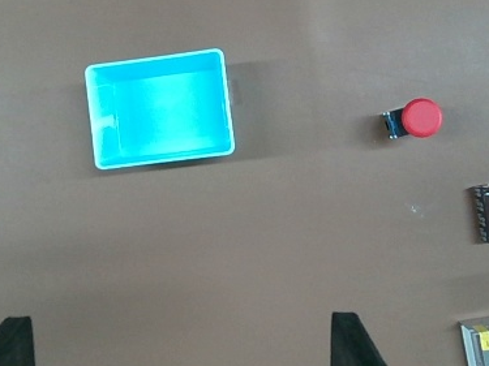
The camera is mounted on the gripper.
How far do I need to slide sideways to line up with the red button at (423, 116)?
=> 20.9 cm to the right
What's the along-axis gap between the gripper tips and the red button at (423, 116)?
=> roughly 32.8 cm
